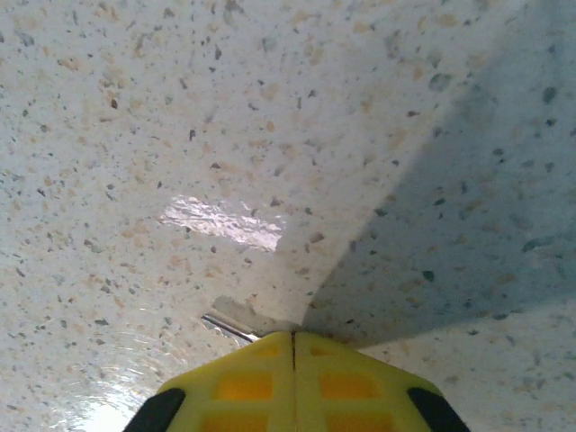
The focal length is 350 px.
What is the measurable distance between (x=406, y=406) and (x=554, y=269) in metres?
0.041

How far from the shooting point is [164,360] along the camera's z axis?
114 millimetres

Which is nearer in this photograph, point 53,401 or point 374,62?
point 374,62

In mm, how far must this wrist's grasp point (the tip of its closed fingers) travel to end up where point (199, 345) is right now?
32

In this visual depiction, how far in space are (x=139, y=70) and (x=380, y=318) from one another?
8.1 cm

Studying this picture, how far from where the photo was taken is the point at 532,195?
0.216 feet

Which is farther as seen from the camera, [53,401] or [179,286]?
[53,401]

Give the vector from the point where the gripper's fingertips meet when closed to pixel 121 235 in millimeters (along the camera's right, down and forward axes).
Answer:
(-49, -30, 7)

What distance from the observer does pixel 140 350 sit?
116 mm

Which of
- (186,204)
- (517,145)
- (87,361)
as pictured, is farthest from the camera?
(87,361)

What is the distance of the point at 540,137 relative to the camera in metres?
0.062

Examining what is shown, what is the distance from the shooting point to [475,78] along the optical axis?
0.062 m

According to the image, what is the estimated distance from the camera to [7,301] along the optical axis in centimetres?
12.8

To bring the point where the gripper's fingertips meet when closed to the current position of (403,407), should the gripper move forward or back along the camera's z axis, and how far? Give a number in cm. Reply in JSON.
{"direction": "back", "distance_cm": 3.5}

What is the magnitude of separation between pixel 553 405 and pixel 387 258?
51 millimetres

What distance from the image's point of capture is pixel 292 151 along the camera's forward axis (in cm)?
7.7

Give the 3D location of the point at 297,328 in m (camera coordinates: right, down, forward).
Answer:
(0.002, 0.029, 0.093)

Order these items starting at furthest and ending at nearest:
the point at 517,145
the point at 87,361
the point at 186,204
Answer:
1. the point at 87,361
2. the point at 186,204
3. the point at 517,145

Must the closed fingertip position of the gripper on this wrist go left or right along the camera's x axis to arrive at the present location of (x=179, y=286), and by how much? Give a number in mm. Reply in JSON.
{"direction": "left", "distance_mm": 33}

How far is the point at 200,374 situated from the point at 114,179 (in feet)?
0.184

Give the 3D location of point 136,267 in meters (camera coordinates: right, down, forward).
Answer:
(-0.045, 0.014, 0.103)

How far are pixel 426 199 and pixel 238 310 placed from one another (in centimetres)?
5.7

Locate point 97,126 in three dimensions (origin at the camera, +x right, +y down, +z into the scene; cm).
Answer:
(-4.9, -2.4, 8.9)

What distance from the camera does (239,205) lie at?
0.085 m

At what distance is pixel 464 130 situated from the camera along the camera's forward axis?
65 mm
